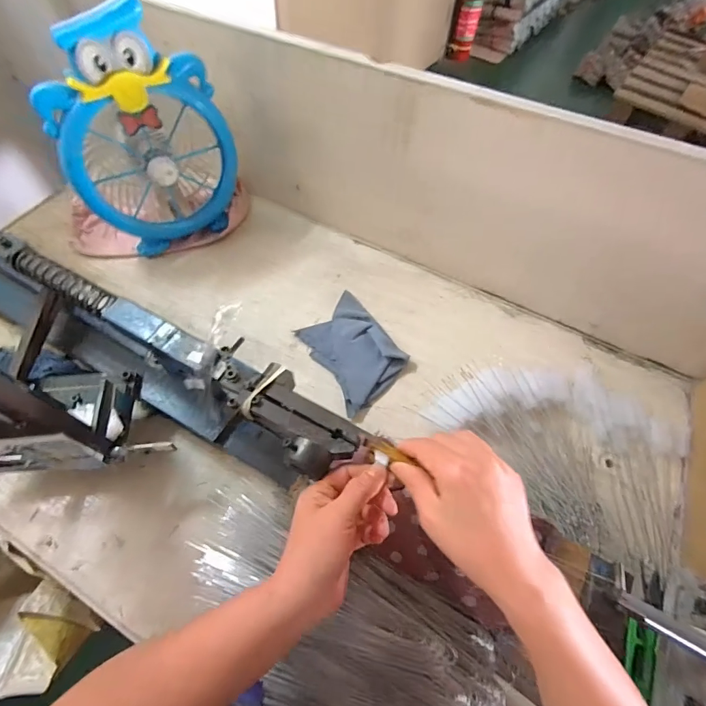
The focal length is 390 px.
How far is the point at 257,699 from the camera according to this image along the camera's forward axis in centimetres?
35.8

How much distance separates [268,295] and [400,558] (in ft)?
1.389

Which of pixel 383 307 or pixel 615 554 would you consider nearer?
pixel 615 554

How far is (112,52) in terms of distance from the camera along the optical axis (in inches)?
17.83

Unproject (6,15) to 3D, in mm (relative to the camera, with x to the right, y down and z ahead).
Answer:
(-720, -701, 818)

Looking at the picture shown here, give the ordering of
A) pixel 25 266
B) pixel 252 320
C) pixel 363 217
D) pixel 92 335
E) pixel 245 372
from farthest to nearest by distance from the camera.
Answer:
1. pixel 363 217
2. pixel 252 320
3. pixel 92 335
4. pixel 25 266
5. pixel 245 372

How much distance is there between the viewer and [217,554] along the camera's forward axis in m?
0.432

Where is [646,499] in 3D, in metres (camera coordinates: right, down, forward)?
(0.359, 0.179, 0.481)

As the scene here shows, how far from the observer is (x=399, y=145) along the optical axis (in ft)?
1.752

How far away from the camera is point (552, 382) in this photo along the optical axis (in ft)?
1.720

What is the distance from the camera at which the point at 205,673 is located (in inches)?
10.29

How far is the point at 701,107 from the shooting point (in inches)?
78.79

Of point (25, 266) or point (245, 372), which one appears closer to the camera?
point (245, 372)

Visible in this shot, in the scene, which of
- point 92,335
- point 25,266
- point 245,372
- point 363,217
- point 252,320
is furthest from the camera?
point 363,217

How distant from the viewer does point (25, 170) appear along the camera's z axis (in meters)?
0.986

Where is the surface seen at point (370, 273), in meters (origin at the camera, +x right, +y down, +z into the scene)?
(0.029, -0.132, 0.657)

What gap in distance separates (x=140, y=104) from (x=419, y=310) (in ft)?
1.511

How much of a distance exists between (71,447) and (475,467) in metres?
0.371

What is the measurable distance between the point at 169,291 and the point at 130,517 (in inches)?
13.38

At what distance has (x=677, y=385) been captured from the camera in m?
0.562

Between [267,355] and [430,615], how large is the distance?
37.0cm

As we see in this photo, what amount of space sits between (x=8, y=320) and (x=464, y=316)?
0.685m

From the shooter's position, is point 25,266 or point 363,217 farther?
point 363,217
